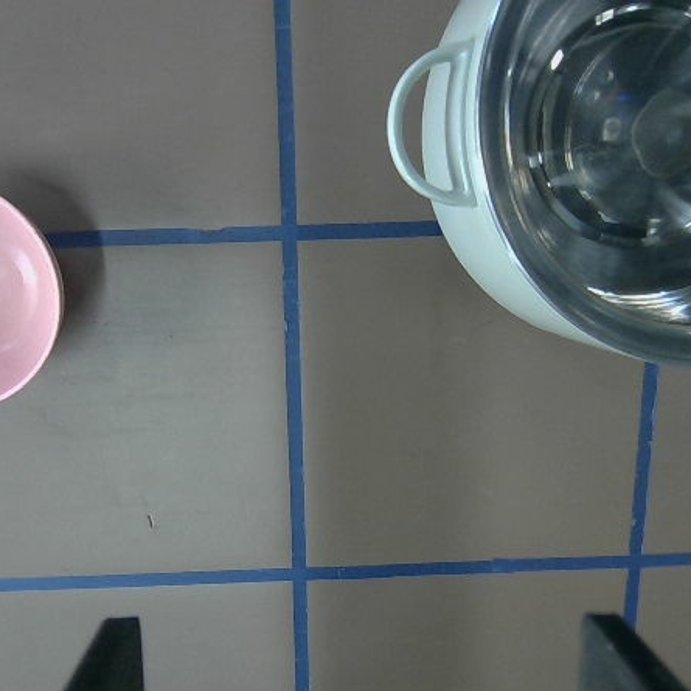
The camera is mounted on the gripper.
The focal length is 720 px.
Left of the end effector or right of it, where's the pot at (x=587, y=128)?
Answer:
Right.
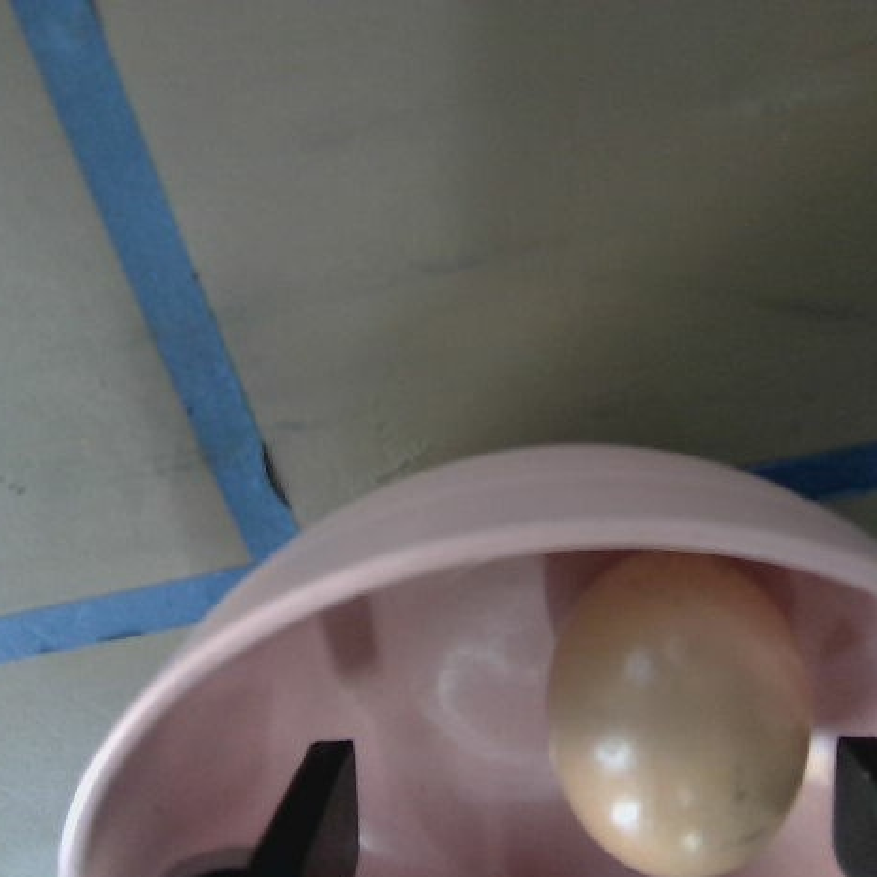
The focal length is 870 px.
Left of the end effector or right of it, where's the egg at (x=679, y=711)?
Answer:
Right.
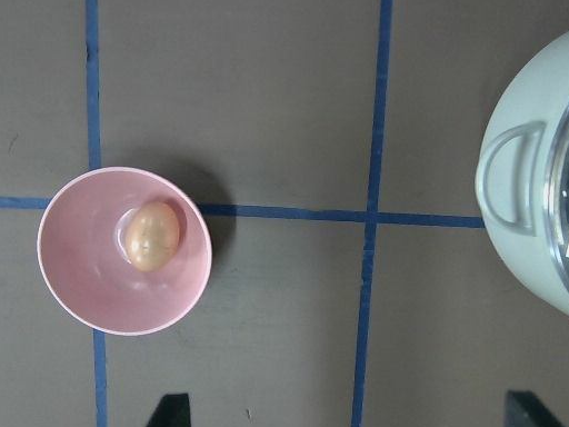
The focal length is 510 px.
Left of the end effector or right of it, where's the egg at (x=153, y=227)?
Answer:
Left.
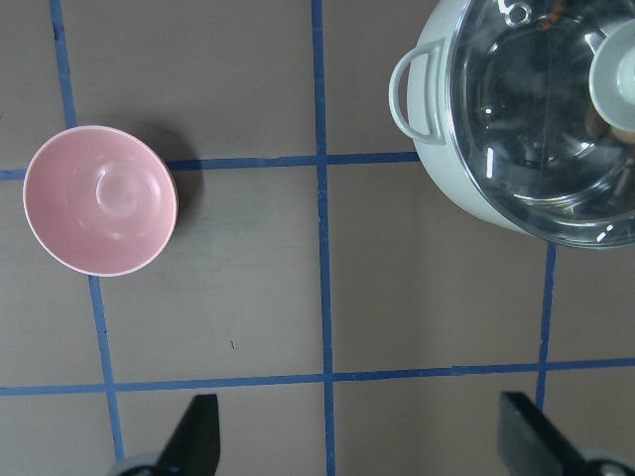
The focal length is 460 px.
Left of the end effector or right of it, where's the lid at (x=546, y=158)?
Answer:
Right.
